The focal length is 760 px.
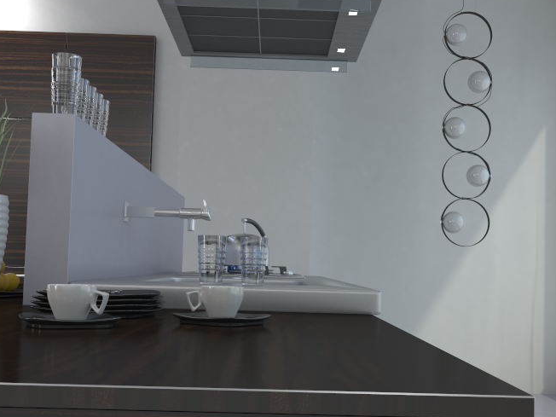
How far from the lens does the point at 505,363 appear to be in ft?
19.5

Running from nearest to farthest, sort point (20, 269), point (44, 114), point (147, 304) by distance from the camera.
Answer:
point (147, 304) < point (44, 114) < point (20, 269)

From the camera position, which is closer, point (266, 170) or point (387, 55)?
point (266, 170)

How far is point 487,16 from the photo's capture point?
6.17 m

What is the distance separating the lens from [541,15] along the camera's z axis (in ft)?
20.2

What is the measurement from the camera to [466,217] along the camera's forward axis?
6.04m

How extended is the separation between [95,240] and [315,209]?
4.10 m

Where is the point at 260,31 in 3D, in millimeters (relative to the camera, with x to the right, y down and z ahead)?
(-81, -821, 3518)

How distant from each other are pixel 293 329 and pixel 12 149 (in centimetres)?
430

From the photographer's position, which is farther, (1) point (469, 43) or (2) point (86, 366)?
(1) point (469, 43)

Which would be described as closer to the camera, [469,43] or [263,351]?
[263,351]

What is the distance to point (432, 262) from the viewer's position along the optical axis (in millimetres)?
6011

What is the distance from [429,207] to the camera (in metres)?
6.04

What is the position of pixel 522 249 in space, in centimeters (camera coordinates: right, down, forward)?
(196, 33, 603)

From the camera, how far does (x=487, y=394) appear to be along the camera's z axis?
2.17 feet

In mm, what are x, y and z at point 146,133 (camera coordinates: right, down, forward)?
(-891, -507, 5141)

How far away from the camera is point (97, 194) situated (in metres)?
2.02

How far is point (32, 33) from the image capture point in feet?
17.0

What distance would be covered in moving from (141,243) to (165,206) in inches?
22.0

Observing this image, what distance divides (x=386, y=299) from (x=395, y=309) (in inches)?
4.1

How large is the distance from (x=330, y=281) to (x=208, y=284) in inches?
30.7

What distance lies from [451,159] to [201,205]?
2.15 metres

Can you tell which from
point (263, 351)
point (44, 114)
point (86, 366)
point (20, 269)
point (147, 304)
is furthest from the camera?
point (20, 269)
